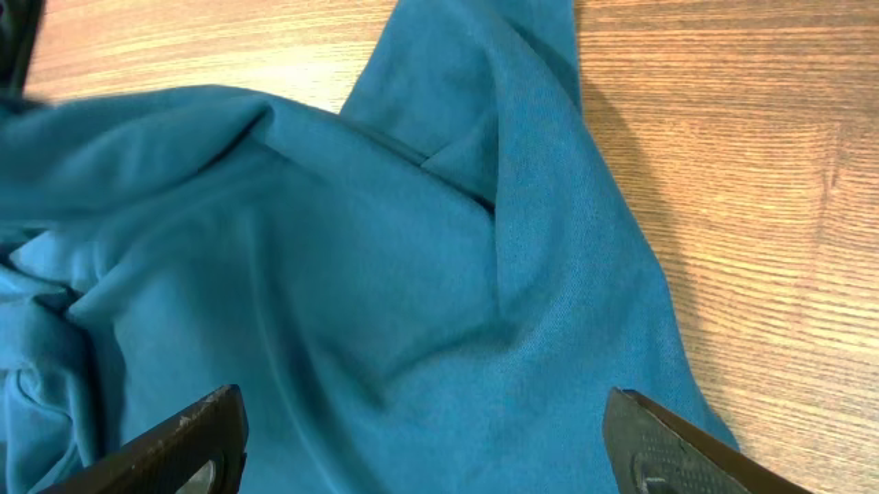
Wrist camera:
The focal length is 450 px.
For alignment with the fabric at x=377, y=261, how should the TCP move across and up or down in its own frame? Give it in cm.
The gripper should go 3.6 cm left and 5.0 cm down.
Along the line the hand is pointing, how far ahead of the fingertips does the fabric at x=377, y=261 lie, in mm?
Approximately 171 mm.
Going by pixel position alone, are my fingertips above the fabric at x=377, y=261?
No.
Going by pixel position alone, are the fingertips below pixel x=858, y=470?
No.
